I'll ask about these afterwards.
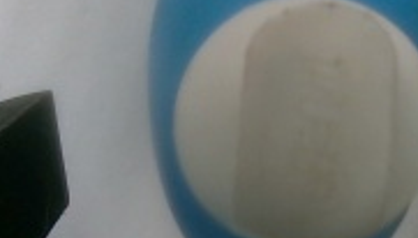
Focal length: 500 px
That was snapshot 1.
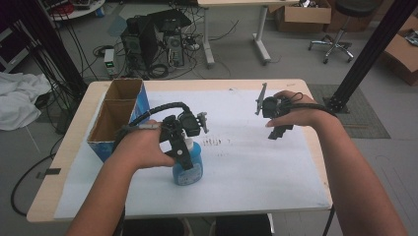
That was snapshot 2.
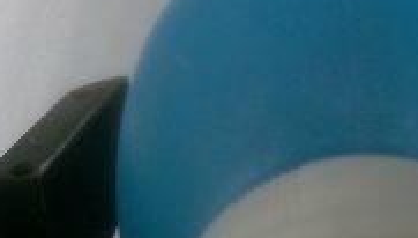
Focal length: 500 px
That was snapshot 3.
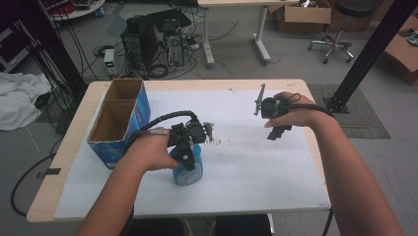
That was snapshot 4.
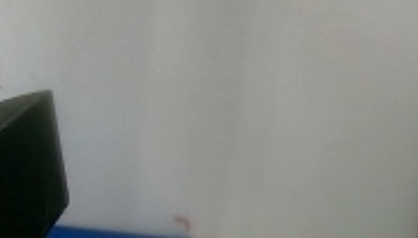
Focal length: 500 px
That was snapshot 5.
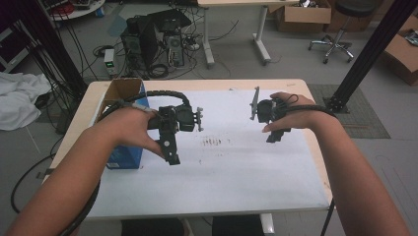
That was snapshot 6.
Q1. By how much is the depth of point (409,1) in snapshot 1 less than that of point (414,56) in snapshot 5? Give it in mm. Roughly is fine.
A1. 39

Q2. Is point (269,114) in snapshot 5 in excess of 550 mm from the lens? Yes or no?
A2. no

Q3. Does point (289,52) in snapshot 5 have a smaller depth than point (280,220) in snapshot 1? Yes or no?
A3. no

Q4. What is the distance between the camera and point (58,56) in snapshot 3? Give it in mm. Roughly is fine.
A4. 224

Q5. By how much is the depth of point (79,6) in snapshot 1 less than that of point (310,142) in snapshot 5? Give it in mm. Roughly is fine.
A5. 39

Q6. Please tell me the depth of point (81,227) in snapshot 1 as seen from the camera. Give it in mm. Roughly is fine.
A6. 277

